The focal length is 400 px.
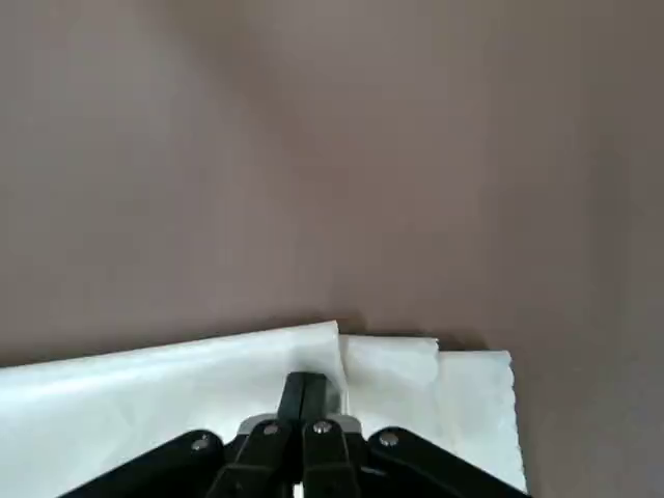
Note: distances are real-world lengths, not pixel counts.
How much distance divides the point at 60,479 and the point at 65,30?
0.206 metres

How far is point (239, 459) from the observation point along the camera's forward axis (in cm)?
9.4

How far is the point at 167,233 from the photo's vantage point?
6.82 inches

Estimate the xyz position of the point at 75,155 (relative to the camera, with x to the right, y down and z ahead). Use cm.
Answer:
(-11.9, -4.4, 18.4)

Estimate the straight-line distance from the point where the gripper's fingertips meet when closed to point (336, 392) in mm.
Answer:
10

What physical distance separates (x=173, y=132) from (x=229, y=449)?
0.446 ft

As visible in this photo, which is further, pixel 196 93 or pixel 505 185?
pixel 196 93

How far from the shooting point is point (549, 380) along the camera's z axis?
147mm

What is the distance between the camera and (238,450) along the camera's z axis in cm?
10.1

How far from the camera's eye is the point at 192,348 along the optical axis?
0.163 metres

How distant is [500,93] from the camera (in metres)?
0.165

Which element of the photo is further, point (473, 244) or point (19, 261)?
point (19, 261)

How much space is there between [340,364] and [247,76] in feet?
0.434

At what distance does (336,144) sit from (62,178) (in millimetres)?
127

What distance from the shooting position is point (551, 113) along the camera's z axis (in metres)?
0.161

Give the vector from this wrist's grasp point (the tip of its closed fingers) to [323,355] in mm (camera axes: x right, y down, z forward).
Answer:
(5, -14, 1)

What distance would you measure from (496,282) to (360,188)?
6.5 centimetres

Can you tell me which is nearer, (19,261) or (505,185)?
(505,185)

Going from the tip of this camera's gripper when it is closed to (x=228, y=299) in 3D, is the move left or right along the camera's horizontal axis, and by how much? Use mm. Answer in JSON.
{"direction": "left", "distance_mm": 35}

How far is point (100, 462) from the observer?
165mm

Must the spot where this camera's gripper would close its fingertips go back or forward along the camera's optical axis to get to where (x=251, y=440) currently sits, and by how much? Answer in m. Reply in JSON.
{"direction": "back", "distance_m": 0.052}

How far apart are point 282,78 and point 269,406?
14.0cm

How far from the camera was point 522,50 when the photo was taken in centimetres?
16.6

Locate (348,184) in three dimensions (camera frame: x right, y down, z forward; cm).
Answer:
(0.6, -2.8, 16.7)

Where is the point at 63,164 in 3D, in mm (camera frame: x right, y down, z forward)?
(-124, -40, 184)
